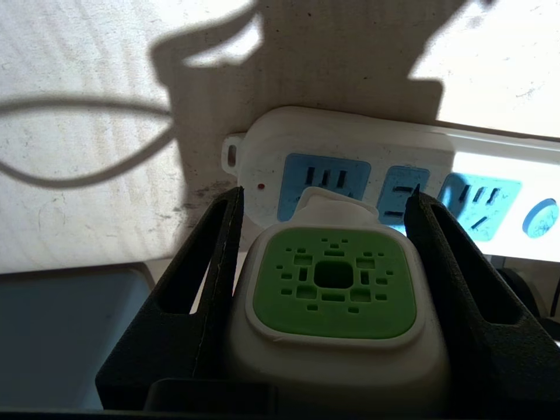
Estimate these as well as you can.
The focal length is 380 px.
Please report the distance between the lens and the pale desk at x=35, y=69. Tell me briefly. Relative to the camera, the pale desk at x=35, y=69 sits at a depth of 6.2 in.
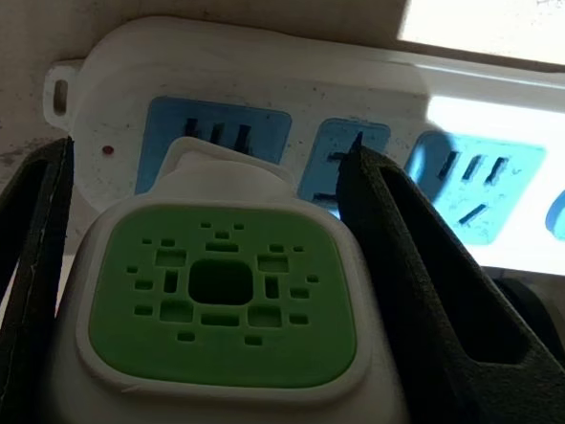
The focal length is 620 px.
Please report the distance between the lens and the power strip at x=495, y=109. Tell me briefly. Relative to the camera, the power strip at x=495, y=109 sits at a depth of 6.3 in.
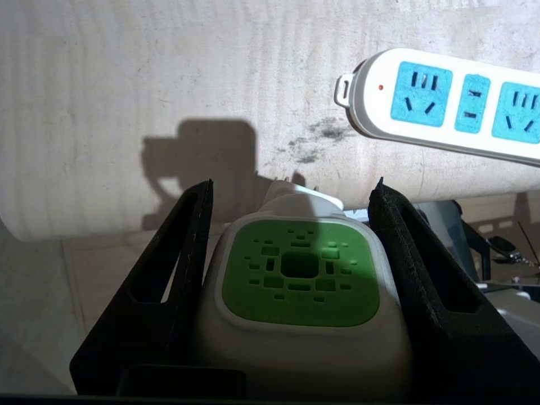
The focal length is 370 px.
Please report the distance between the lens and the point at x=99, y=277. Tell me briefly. Relative to the camera, the point at x=99, y=277 sits at a depth of 40.3 in.
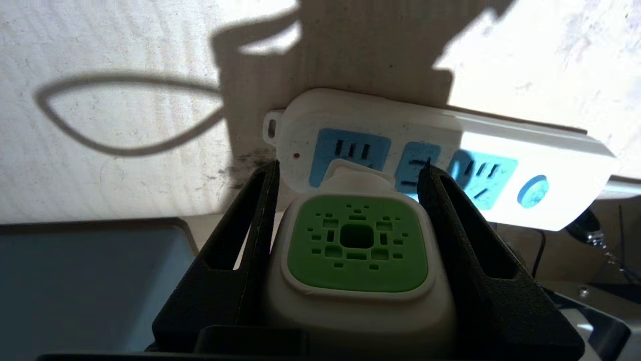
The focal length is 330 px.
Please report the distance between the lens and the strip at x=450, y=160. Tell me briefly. Relative to the camera, the strip at x=450, y=160 sits at a depth of 6.2 in.
